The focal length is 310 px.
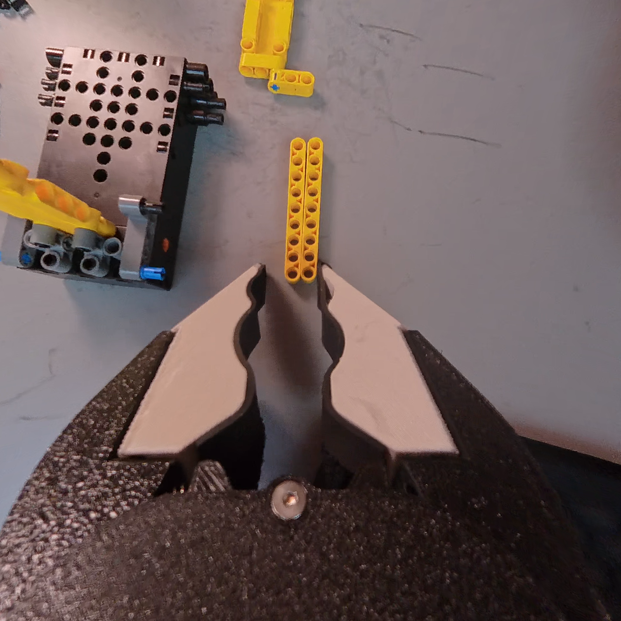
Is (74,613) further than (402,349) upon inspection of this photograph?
No

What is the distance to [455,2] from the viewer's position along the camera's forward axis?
0.168m

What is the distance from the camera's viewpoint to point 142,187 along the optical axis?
0.131 meters

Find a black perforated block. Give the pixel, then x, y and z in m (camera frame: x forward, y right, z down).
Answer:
(114, 156), at (0.131, -0.086, -0.068)

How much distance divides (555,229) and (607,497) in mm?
119

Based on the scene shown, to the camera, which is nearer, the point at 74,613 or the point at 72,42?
the point at 74,613

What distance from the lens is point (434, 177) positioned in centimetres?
16.1

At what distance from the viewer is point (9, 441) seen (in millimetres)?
144

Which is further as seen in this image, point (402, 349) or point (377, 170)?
point (377, 170)

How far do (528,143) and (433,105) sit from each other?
5.2cm

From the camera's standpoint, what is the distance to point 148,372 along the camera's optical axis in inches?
3.14

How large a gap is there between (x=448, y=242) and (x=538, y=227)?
0.046 meters

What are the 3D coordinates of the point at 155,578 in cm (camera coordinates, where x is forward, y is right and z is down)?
(4.4, -2.2, 3.7)

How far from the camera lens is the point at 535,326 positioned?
157 mm

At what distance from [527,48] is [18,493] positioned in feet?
1.110

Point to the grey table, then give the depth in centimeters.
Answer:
(449,212), 16.0 centimeters

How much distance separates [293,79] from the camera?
6.24 inches

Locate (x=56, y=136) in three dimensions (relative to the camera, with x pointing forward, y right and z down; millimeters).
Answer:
(133, -113, -78)

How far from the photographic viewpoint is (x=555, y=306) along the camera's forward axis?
0.519ft
